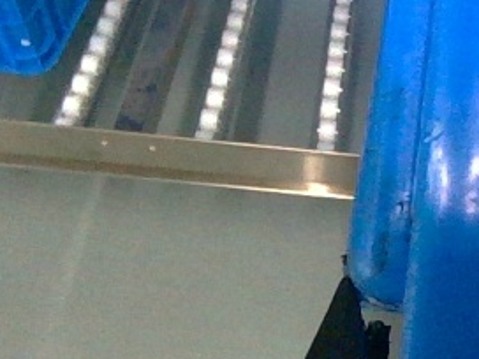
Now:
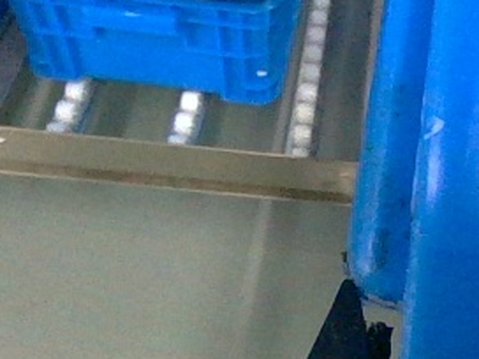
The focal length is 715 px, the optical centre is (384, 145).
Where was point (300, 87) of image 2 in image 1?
[83, 58]
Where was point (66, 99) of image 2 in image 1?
out of view
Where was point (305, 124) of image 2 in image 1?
[80, 94]
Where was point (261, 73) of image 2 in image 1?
[25, 42]
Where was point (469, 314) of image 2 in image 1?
moved
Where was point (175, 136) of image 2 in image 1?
out of view
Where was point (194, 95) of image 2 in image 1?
out of view
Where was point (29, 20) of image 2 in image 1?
out of view
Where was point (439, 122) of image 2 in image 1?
moved
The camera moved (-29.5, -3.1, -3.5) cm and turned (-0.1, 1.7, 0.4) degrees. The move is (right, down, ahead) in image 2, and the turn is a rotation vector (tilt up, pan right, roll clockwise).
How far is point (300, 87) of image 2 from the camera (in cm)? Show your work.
Same point in image 1: (83, 58)
Lens distortion: small
Without the rotation = (83, 58) rotated by (0.1, -1.7, -0.4) degrees = (57, 58)
Disparity in x = 57 − 300 = -243 px
Pixels from centre = 57 − 384 = -327 px
Depth = (focal length × move right − pixels from centre × move ahead) / disparity = (715 × (-29.5) − (-327) × (-3.5)) / (-243) = (-21092.5 − 1144.5) / (-243) = -22237 / (-243) = 91.5 cm
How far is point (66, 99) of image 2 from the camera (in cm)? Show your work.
Same point in image 1: out of view, so can't triangulate
Depth by eye ≈ 86.4 cm
